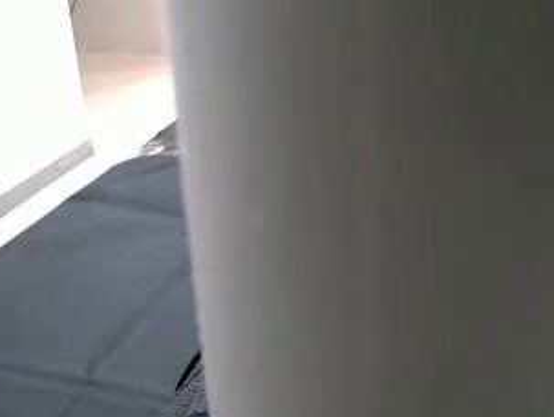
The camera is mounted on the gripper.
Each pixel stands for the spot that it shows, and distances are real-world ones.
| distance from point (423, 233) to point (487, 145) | 0.3 in |
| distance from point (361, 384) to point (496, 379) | 0.4 in |
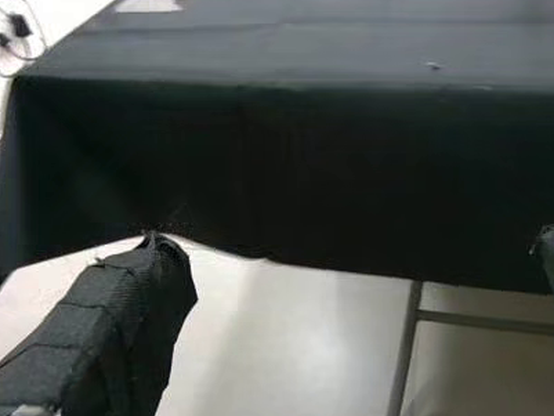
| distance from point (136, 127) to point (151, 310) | 10.9 in |
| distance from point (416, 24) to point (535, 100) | 4.1 in |
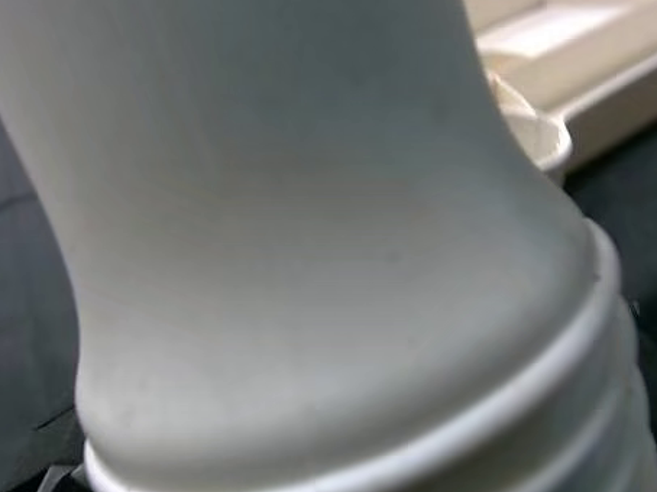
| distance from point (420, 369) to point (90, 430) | 1.4 in |
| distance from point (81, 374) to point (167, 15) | 1.5 in |
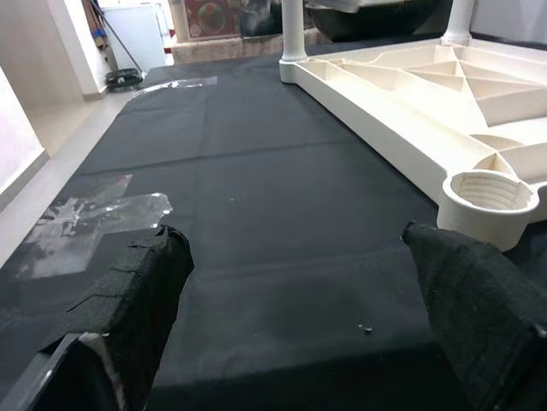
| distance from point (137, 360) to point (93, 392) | 0.4 in |
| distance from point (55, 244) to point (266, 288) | 7.7 in |
